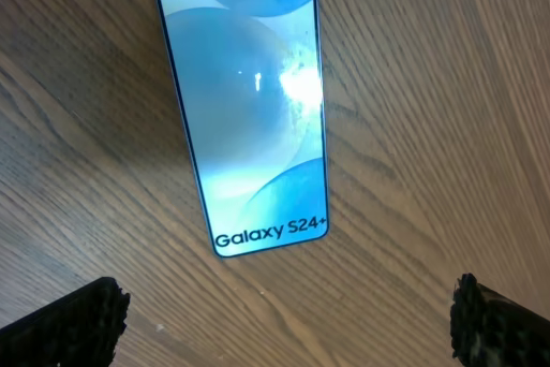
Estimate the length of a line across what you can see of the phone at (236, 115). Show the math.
Actual span: about 7.5 cm
Endpoints: (184, 119), (323, 111)
Span in the image = sqrt((323 - 184)^2 + (119 - 111)^2) = 139 px
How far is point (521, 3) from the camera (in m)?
0.207
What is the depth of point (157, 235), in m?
0.210
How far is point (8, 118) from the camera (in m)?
0.168
